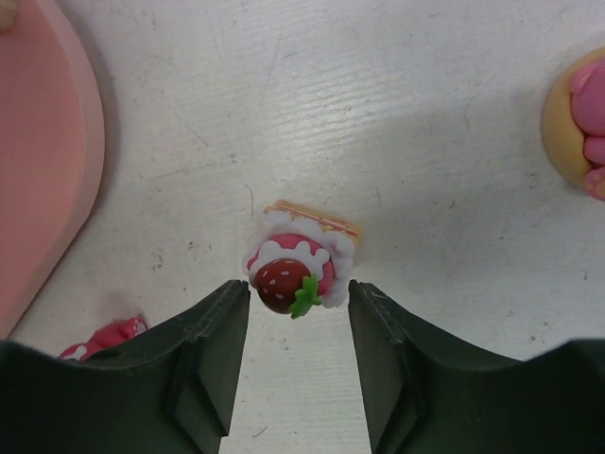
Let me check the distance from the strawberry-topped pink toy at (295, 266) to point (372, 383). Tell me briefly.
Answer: ~0.049 m
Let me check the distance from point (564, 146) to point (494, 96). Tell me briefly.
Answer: ~0.037 m
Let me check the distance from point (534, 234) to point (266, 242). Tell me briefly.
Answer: ~0.129 m
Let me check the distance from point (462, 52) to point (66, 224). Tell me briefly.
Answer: ~0.218 m
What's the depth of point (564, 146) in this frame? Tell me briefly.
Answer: 0.154 m, roughly.
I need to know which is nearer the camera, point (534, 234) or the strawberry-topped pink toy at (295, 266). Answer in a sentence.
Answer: The nearer one is the strawberry-topped pink toy at (295, 266).
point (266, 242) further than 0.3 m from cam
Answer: nope
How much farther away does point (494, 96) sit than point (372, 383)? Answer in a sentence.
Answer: Point (494, 96) is 0.060 m farther back.
